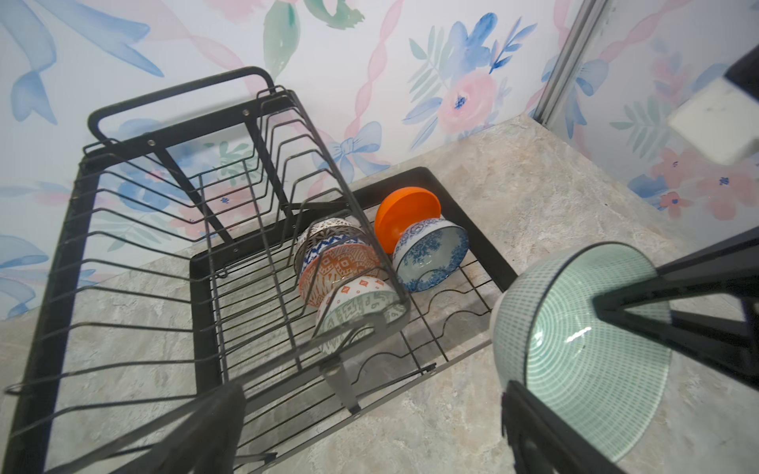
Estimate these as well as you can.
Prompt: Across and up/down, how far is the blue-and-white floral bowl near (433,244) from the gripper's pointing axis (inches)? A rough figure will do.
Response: Right 4 inches, down 4 inches

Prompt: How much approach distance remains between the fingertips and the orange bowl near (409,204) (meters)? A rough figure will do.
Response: Approx. 0.33 meters

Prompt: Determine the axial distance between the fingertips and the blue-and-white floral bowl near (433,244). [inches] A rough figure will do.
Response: Approx. 12 inches

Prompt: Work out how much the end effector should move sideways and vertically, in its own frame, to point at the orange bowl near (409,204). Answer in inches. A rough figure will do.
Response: Right 2 inches, down 2 inches

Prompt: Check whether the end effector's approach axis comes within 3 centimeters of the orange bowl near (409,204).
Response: Nope

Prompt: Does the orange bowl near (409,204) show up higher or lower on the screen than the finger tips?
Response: Higher

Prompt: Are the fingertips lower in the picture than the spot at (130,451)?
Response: Nope

